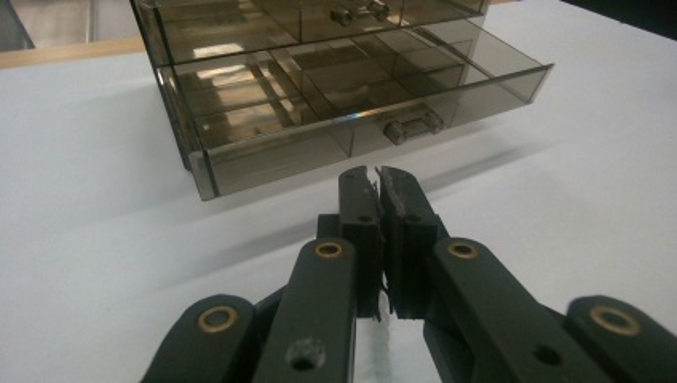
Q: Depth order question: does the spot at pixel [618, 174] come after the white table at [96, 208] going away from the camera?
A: Yes
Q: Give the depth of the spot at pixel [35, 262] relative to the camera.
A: 17.0 cm
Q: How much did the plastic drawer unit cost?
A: Can't tell from the photo.
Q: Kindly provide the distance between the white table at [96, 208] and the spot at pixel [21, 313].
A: 6.4 cm
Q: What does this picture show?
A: It shows a black gripper in front of a tinted clear plastic drawer unit on a white surface.
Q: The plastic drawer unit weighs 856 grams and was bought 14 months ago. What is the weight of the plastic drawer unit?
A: 856 grams
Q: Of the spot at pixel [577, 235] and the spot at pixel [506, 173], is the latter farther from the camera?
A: Yes
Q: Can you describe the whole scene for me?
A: A smoky, see-through plastic drawer unit stands on a white surface, with its lower drawer pulled open. The black fingers of a gripper point toward it from the bottom of the picture.
